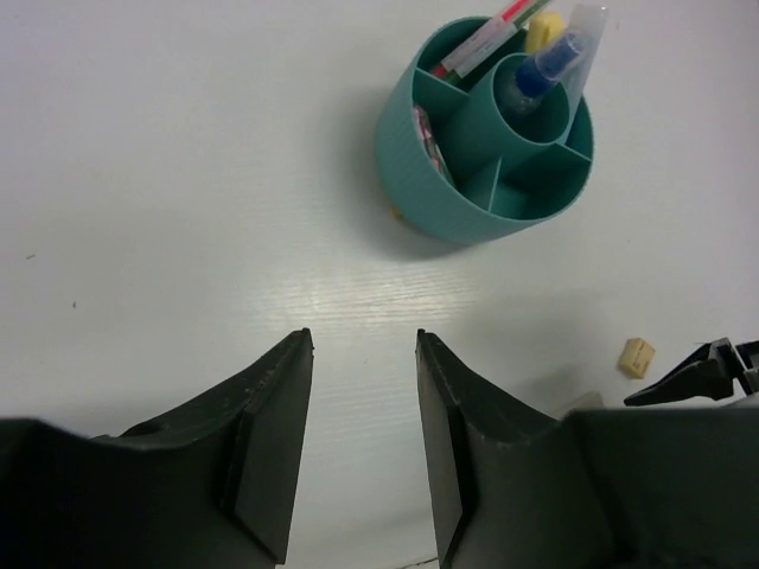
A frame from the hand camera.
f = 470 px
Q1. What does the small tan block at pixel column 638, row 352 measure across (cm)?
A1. 2.7 cm wide.

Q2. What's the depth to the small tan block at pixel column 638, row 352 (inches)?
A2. Somewhere near 17.0 in.

